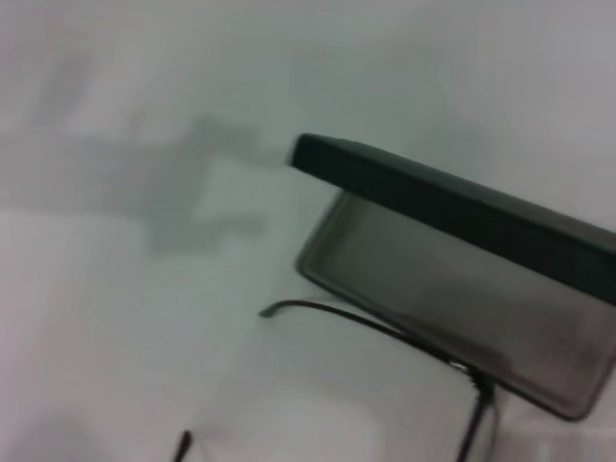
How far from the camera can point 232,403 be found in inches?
11.17

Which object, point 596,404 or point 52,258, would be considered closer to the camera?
point 596,404

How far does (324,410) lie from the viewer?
0.268 meters

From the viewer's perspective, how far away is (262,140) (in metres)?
0.331

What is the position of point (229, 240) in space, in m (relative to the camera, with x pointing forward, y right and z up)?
(0.317, -0.046, -0.004)

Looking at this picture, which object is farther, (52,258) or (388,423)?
(52,258)

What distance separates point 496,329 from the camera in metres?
0.259

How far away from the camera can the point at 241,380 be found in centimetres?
28.6

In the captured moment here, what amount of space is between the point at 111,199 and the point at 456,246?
0.685 ft

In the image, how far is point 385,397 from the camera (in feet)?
0.857

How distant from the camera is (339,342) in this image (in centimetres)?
27.6

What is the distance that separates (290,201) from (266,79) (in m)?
0.083

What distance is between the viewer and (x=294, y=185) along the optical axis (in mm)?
314

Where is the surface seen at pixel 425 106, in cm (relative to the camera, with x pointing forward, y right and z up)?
(30.1, 5.7, 6.5)

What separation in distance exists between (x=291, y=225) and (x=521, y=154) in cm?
11.9

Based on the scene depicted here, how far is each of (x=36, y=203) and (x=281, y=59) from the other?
182mm

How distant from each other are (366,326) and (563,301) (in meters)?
0.087

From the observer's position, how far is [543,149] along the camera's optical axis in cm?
27.4

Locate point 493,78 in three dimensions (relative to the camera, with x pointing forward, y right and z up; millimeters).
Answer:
(293, 89, 77)

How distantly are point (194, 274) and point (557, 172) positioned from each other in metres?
0.189
